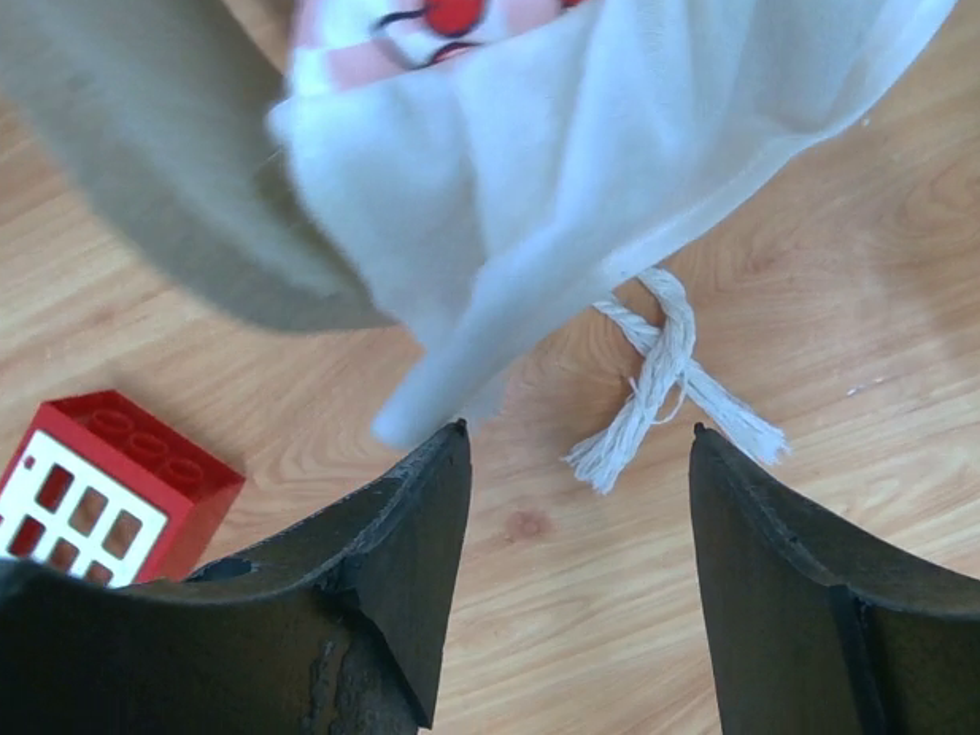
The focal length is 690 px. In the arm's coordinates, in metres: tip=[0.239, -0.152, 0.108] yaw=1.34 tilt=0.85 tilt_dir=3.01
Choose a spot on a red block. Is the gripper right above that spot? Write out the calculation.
Red block: at (111, 497)
Where the gripper would land: (609, 396)
Gap right in the picture ≈ -0.166 m
Gap up in the picture ≈ -0.036 m
Picture right, in the arm's axes = (cos(yaw), sin(yaw)) = (cos(1.34), sin(1.34)) = (0.229, 0.973)
Picture up, in the arm's axes = (-sin(yaw), cos(yaw)) = (-0.973, 0.229)
Move = gap right · picture right + gap up · picture up = -0.166 · (0.229, 0.973) + (-0.036) · (-0.973, 0.229) = (-0.003, -0.170) m
Target = tip + move = (0.239, -0.152) + (-0.003, -0.170) = (0.236, -0.322) m
Distance to move = √((-0.003)² + (-0.170)²) = 0.170 m
Lined up (within 0.02 m)? 0.170 ≥ 0.02, so no
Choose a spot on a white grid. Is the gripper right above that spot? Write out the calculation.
White grid: at (15, 505)
Where the gripper would land: (609, 396)
Gap right in the picture ≈ -0.202 m
Gap up in the picture ≈ -0.040 m
Picture right, in the arm's axes = (cos(yaw), sin(yaw)) = (cos(1.34), sin(1.34)) = (0.229, 0.973)
Picture up, in the arm's axes = (-sin(yaw), cos(yaw)) = (-0.973, 0.229)
Move = gap right · picture right + gap up · picture up = -0.202 · (0.229, 0.973) + (-0.040) · (-0.973, 0.229) = (-0.007, -0.206) m
Target = tip + move = (0.239, -0.152) + (-0.007, -0.206) = (0.232, -0.358) m
Distance to move = √((-0.007)² + (-0.206)²) = 0.206 m
Lined up (within 0.02 m)? 0.206 ≥ 0.02, so no
